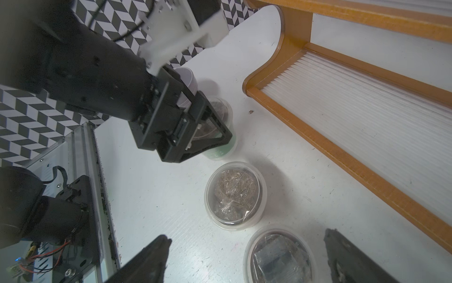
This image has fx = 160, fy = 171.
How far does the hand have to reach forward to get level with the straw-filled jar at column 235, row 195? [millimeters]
85 millimeters along the approach axis.
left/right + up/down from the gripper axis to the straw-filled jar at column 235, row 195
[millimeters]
It's 4 millimeters to the left and 46 millimeters down in the gripper's frame.
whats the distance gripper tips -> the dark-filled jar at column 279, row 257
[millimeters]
Approximately 83 millimeters.
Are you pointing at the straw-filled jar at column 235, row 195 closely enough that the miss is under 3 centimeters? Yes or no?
No
